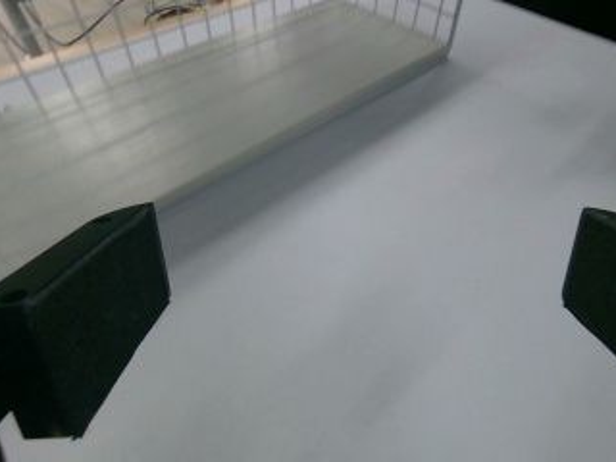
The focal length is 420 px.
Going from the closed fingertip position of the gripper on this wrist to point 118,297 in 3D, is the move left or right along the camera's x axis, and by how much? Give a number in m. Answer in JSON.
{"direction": "left", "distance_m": 0.052}

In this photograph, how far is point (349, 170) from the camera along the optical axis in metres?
0.29

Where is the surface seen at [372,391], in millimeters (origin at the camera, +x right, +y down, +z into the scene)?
(30, 74, 190)

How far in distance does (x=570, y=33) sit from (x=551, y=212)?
0.984 ft

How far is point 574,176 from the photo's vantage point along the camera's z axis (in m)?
0.29

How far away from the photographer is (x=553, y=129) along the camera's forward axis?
32.3 centimetres

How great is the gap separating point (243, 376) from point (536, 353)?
0.474 ft

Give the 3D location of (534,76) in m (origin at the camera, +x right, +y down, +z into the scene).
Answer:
(0.213, -0.146, 0.377)

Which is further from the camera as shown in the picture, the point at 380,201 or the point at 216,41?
the point at 216,41

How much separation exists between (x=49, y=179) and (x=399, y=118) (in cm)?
24.9

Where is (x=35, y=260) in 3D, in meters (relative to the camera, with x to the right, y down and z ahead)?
(-0.045, 0.005, 0.072)

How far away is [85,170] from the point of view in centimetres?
27.0

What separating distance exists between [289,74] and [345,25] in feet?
0.35

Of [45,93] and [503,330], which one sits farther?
[45,93]

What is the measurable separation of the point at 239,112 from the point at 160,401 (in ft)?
0.67

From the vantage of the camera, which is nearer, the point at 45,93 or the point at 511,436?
the point at 511,436

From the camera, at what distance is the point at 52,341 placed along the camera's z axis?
0.06 m

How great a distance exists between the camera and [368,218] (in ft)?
0.86

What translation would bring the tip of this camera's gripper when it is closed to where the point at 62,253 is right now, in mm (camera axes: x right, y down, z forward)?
(-60, 2, -36)

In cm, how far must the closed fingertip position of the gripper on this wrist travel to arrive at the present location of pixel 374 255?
13.4

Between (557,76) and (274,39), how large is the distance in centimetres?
26.9

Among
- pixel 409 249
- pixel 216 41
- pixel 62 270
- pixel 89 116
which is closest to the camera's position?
pixel 62 270

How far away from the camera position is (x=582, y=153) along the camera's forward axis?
0.30m

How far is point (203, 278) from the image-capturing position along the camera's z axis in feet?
0.77

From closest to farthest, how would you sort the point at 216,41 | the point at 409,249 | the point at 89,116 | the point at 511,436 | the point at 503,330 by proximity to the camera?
the point at 511,436, the point at 503,330, the point at 409,249, the point at 89,116, the point at 216,41

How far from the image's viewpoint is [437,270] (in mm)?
235

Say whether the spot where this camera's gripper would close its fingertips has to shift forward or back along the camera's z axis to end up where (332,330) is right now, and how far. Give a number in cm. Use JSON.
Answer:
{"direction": "forward", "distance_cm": 10.1}
